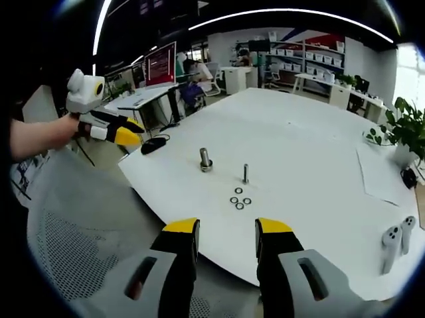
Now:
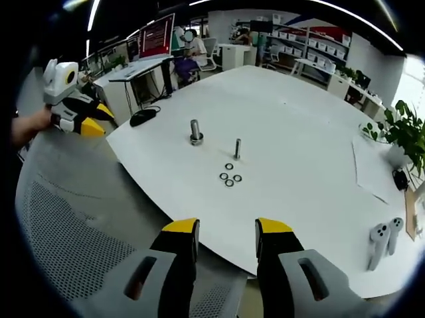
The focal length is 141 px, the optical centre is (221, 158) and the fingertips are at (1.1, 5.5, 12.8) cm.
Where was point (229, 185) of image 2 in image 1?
[239, 208]
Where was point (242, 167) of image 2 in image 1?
[251, 191]
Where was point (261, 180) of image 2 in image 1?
[270, 201]
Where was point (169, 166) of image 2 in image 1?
[181, 192]
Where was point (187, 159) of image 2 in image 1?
[198, 186]
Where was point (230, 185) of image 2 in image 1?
[240, 208]
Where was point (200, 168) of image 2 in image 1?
[211, 193]
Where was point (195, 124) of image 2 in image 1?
[204, 152]
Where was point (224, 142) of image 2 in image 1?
[232, 167]
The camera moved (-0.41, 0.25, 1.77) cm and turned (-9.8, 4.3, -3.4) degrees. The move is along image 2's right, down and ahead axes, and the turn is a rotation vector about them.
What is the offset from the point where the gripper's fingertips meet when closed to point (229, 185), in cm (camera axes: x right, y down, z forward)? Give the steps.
Same point in image 1: (239, 208)
Lens distortion: small
With the camera's turn undone = (239, 208) rotated by (9.8, -4.3, 3.4) degrees = (226, 183)
Shift in x = 226 - 229 = -3 px, too small to triangulate
Depth by eye ≈ 28.6 cm
Right of the camera = (x - centre x) × depth / focal length = (229 - 221) × 28.6 / 141 = 1.6 cm
Down from the camera = (y - centre y) × depth / focal length = (185 - 158) × 28.6 / 141 = 5.5 cm
From the fingertips = (right, down, depth) - fingertips = (1.6, 5.5, 28.6) - (1.1, 5.5, 12.8) = (0.5, 0.0, 15.8) cm
Between the fingers? no
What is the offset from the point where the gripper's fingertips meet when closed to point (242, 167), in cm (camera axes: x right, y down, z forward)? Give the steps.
Same point in image 1: (251, 191)
Lens distortion: small
With the camera's turn undone = (251, 191) rotated by (9.8, -4.3, 3.4) degrees = (238, 167)
Shift in x = 238 - 242 = -4 px, too small to triangulate
Depth by eye ≈ 31.4 cm
Right of the camera ≈ 4.5 cm
Down from the camera ≈ 2.1 cm
From the fingertips = (right, down, depth) - fingertips = (4.5, 2.1, 31.4) - (1.1, 5.5, 12.8) = (3.4, -3.4, 18.6) cm
Between the fingers? no
